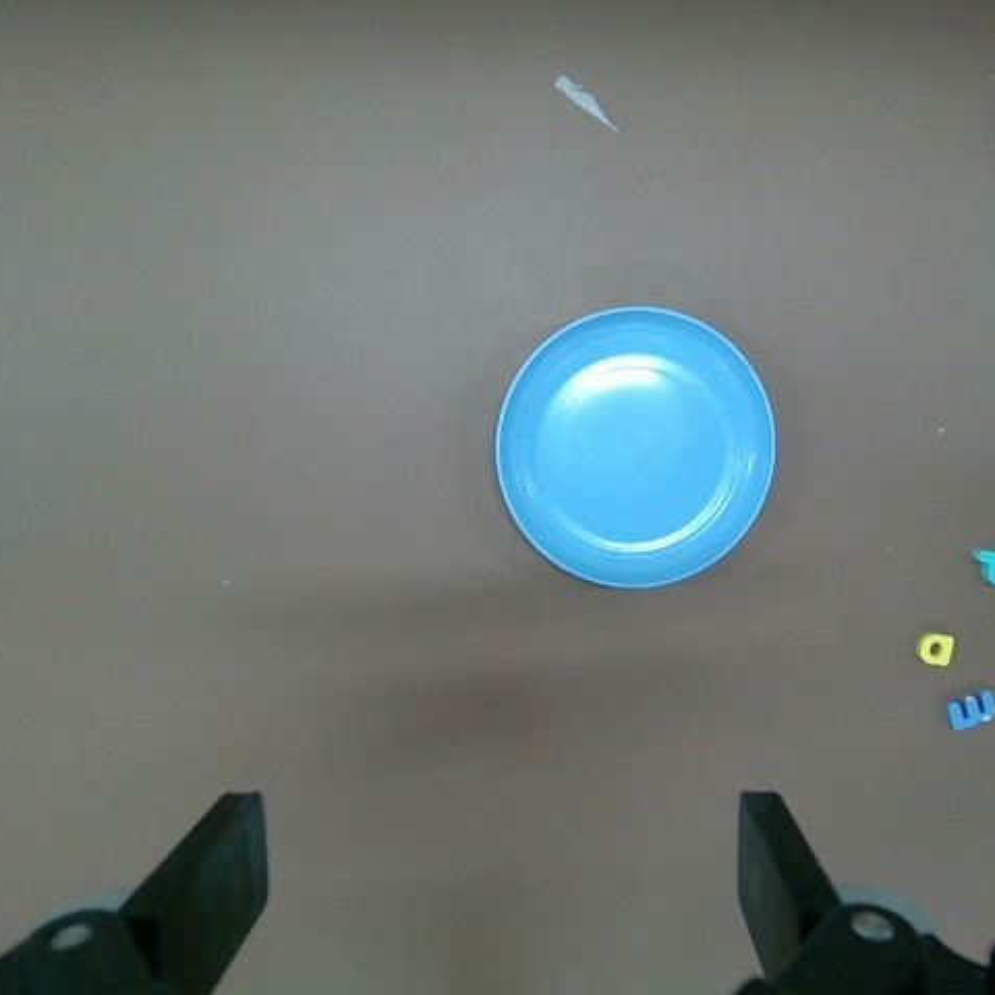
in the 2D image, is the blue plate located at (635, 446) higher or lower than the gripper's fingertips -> higher
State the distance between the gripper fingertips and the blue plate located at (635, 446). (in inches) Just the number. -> 17.1
